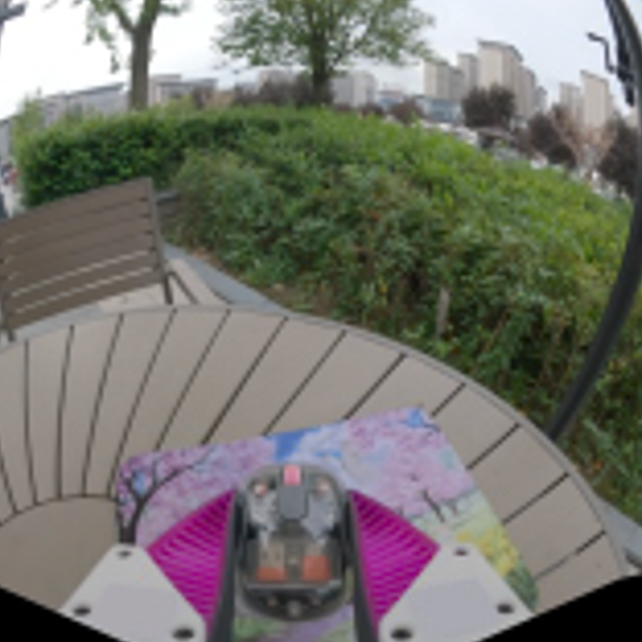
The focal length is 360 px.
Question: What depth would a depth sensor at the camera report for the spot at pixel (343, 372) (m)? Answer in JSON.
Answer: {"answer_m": 0.356}

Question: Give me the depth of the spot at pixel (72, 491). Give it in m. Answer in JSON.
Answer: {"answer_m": 0.206}

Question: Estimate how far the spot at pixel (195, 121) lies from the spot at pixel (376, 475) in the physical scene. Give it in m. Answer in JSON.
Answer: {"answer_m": 3.758}

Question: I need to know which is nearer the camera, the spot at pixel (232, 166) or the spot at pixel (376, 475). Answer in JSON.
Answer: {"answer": "spot at pixel (376, 475)"}

